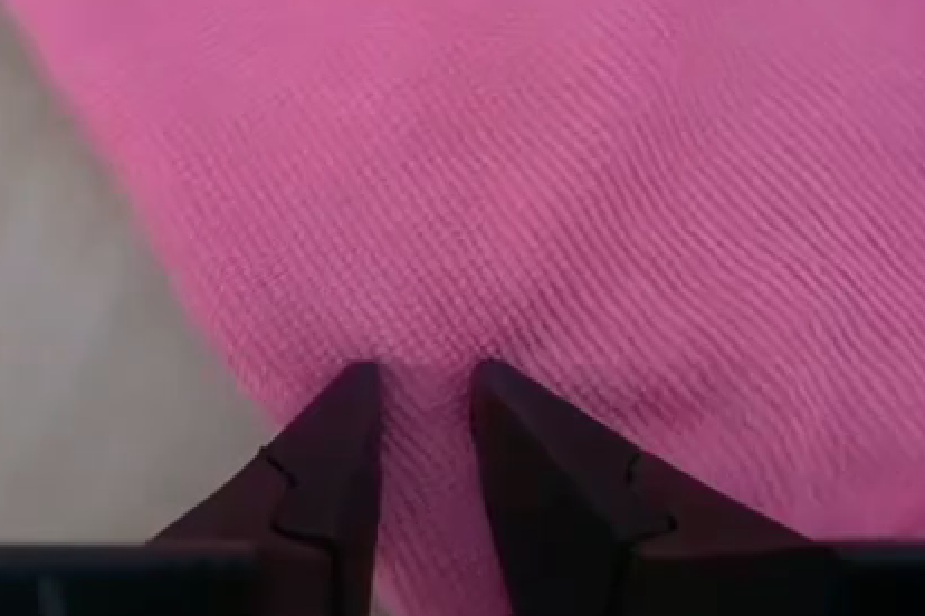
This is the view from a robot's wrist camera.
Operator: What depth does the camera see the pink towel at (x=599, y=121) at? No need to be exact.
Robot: The pink towel at (x=599, y=121) sits 111 mm from the camera.
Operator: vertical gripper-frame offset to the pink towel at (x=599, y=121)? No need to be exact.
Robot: To bring the jaws onto the pink towel at (x=599, y=121) vertically in the wrist view, the gripper should travel 39 mm up.
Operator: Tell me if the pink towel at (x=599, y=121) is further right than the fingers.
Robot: yes
